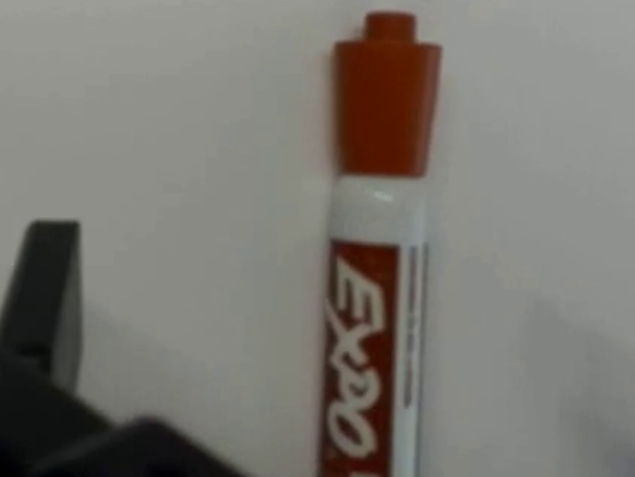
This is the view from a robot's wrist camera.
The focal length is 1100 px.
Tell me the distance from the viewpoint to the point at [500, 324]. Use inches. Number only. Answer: 8.4
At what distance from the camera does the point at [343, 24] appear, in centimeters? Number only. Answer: 19.7
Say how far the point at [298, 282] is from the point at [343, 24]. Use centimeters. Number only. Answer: 4.7
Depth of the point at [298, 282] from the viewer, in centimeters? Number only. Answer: 20.2
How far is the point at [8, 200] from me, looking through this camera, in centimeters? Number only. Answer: 18.5
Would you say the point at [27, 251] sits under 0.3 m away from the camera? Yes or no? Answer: Yes
